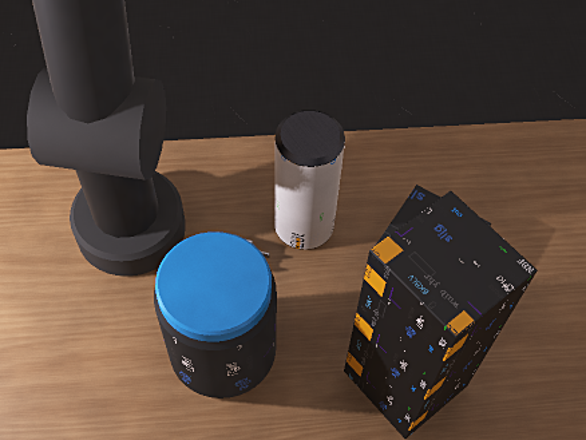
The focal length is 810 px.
Please determine how far apart point <111, 270> and the can @ <307, 178> are.
Answer:
around 194 mm
how much further is the jar @ <217, 313> than the box @ <431, 310> from the cam
Answer:
around 80 mm
Of point <256, 162> and the can @ <307, 178>, which one is farther from the camera?
Answer:
point <256, 162>
i need the depth for point <186, 46>
Answer:
around 1940 mm
Hey, which is nearer the camera, point <185, 296> or point <582, 157>?
Answer:
point <185, 296>
Identify whichever of point <155, 301> and point <111, 270> lies farther from the camera.
Answer:
point <111, 270>
Can you estimate how far point <256, 162> is from the box @ <431, 310>?
Answer:
around 337 mm
